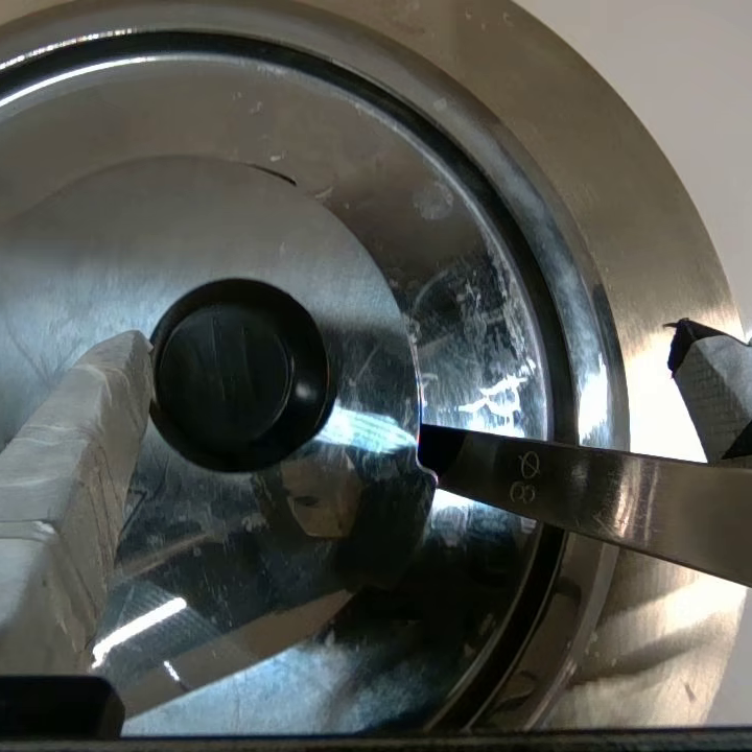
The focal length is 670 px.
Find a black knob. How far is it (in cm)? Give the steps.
Pixel: (240, 370)
Opposite edges: (242, 472), (245, 279)
Size in pixels = sqrt((245 - 242)^2 + (472 - 279)^2) = 193 px
Real size ≈ 4.4 cm
Depth = focal length * real size / size in pixels = 670 * 4.4 / 193 = 15.3 cm
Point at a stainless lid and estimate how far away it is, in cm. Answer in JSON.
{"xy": [54, 241], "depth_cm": 18.8}
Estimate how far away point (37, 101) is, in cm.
19.0
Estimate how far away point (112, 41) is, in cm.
18.7
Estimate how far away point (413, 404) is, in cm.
17.4
